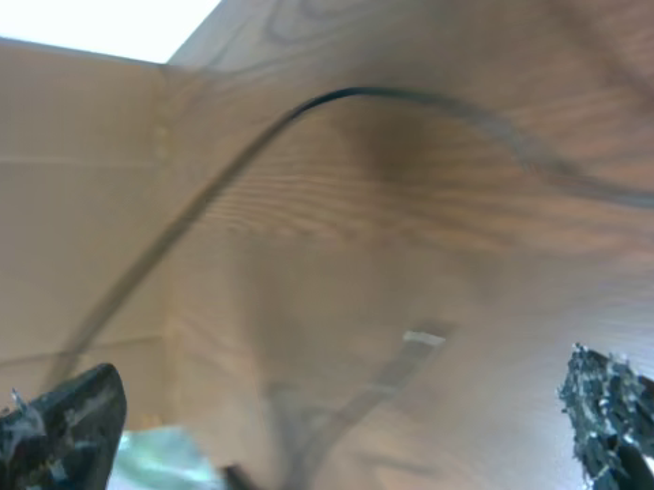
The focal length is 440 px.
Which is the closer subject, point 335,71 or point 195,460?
point 335,71

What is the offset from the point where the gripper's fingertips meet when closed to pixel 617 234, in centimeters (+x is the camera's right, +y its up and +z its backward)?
(15.2, 4.0, -13.4)

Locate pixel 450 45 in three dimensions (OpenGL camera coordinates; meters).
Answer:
(0.088, 0.143, -0.313)

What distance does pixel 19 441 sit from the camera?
6.6cm

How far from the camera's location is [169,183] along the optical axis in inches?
37.28

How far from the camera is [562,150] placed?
0.25 metres

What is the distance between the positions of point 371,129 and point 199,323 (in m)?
0.57

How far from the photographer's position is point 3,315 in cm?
83.1

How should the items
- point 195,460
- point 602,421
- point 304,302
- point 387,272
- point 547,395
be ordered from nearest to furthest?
point 602,421 → point 547,395 → point 387,272 → point 304,302 → point 195,460

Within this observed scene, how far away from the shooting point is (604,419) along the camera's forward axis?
0.08 m

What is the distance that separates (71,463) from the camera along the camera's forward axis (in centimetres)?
8.2

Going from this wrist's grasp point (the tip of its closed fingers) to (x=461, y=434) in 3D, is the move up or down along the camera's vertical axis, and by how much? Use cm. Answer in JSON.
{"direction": "down", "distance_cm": 10.6}

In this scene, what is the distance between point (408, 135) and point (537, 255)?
14.3 centimetres

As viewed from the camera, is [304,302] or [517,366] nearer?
[517,366]

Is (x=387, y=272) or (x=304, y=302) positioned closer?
(x=387, y=272)

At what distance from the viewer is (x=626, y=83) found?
0.22 metres

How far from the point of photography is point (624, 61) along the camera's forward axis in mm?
222

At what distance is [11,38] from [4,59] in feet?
0.13

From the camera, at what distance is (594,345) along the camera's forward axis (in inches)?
9.49

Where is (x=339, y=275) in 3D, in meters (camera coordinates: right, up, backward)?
(0.013, -0.030, -0.442)

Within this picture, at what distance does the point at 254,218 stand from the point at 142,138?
49.5 centimetres

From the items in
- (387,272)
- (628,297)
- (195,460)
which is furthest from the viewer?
(195,460)

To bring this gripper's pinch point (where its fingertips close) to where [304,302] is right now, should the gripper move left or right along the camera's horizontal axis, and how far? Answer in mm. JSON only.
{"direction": "left", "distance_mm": 26}

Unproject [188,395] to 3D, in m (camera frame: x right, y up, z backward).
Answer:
(-0.285, -0.310, -0.914)

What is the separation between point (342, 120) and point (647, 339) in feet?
0.99

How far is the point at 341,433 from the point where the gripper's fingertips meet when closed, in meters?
0.39

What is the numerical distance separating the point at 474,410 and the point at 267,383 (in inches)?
13.45
